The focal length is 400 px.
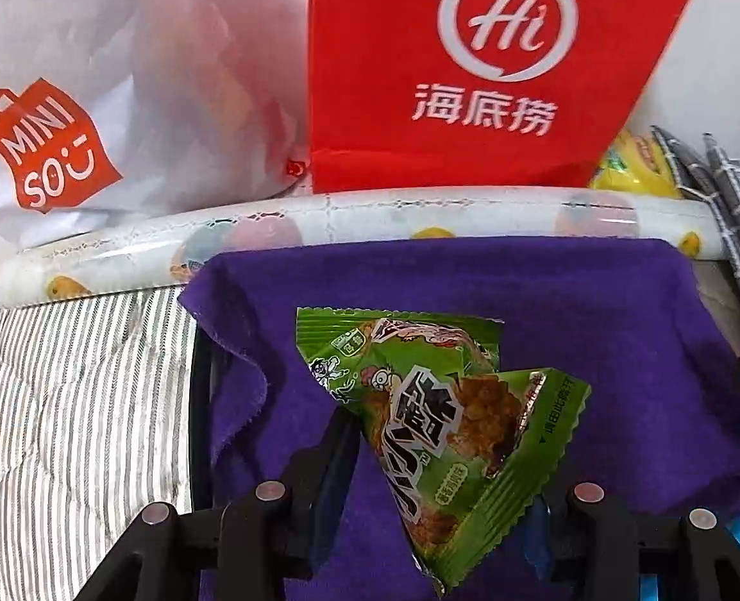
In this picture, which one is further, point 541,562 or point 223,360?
point 223,360

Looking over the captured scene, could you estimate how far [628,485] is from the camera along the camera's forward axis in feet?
0.558

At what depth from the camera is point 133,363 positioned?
0.211m

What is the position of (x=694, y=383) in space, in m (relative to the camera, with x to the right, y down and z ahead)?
(0.222, 0.057, 0.201)

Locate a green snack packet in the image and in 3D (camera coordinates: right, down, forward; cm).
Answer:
(447,430), at (1.6, 2.7, 7.9)

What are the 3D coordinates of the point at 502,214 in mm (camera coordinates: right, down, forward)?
(81, -54, 233)

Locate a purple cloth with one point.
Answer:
(614, 328)

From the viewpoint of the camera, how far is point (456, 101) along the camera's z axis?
0.222 m

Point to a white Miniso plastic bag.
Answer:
[69, 92]

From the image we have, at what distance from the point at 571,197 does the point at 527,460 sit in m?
0.230

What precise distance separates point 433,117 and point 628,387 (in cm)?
21.4

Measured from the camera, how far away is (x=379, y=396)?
3.63 inches

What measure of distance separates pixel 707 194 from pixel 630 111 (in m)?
0.171

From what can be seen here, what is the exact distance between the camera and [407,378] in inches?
3.54

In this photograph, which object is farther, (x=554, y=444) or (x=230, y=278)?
(x=230, y=278)

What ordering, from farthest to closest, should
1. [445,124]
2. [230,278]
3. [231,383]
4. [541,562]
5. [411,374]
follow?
[445,124]
[230,278]
[231,383]
[411,374]
[541,562]

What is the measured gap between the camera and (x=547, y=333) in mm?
227

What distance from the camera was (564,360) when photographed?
21.7 cm

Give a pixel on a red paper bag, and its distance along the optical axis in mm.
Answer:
[486,40], 186 mm

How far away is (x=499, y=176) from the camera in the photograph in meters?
0.268

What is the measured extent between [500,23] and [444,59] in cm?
4.1
